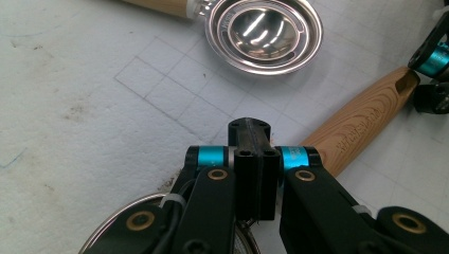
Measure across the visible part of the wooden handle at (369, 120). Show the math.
Actual span ≈ 2.2 cm
Opposite edges: (350, 101), (380, 131)
Apparent span = √((380 − 350)² + (131 − 101)²) = 42 px
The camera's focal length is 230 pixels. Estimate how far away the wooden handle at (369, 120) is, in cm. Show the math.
Distance from the camera = focal length × actual span / apparent span = 230 × 2.2 / 42 = 12.0 cm
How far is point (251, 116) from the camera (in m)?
0.134
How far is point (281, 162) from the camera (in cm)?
7.9
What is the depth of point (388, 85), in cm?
13.1
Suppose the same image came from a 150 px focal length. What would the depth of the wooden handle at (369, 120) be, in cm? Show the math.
Distance from the camera = focal length × actual span / apparent span = 150 × 2.2 / 42 = 7.9 cm
